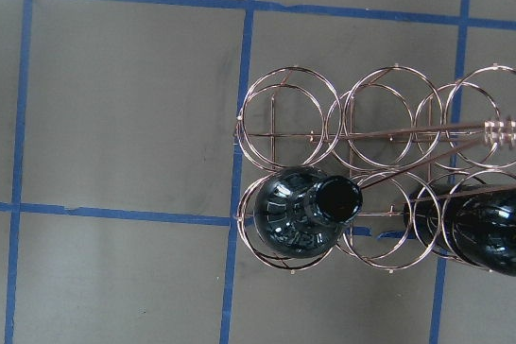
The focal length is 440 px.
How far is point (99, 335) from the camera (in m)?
0.498
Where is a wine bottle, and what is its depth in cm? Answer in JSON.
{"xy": [313, 209], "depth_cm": 23.7}
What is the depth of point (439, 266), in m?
0.494
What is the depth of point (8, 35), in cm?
48.1
